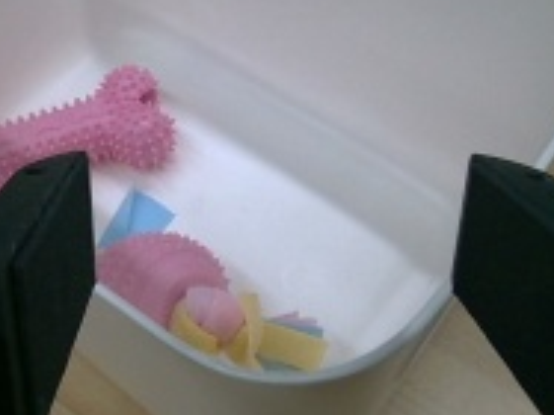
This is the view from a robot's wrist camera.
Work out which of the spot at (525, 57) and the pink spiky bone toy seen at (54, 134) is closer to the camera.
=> spot at (525, 57)
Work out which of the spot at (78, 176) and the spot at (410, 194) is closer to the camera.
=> spot at (78, 176)
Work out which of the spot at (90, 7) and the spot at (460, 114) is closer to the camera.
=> spot at (460, 114)
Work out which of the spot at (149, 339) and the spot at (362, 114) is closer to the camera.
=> spot at (149, 339)
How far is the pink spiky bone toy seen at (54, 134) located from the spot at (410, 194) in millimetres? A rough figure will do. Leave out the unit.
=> 169
